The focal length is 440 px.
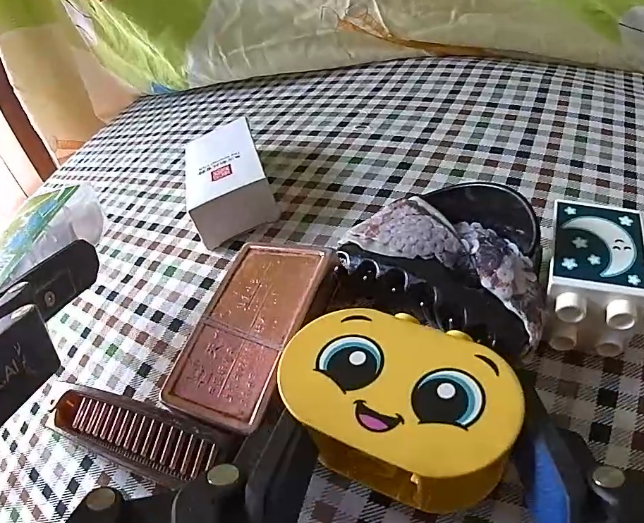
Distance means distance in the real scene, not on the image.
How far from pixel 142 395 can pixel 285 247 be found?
3.36 inches

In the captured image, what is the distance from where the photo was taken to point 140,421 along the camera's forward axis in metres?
0.137

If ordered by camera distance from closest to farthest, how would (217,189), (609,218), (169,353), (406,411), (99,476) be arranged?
(406,411), (609,218), (99,476), (169,353), (217,189)

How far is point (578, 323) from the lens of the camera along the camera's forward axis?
4.40 inches

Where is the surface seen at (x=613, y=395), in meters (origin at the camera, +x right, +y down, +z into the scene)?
(0.088, 0.042, 0.107)

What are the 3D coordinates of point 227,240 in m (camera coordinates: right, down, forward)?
(-0.047, -0.010, 0.213)

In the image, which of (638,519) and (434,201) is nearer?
(638,519)

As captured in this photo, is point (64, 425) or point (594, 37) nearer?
point (64, 425)

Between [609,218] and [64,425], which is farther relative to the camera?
[64,425]

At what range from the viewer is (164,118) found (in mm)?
374

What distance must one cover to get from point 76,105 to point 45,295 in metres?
0.473

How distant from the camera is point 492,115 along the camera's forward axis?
0.229m

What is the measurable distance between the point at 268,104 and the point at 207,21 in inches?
3.98

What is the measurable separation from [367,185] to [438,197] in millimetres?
73

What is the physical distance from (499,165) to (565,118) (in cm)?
6.4

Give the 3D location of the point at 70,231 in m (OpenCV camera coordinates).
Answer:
(-0.101, -0.013, 0.152)

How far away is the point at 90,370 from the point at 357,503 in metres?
0.140

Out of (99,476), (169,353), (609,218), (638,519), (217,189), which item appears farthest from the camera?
(217,189)

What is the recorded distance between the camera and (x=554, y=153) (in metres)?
0.193

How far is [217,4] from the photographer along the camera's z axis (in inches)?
12.15

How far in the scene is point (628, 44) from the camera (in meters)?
0.207

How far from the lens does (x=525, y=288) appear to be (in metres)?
0.112

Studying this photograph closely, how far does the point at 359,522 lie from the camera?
0.352ft
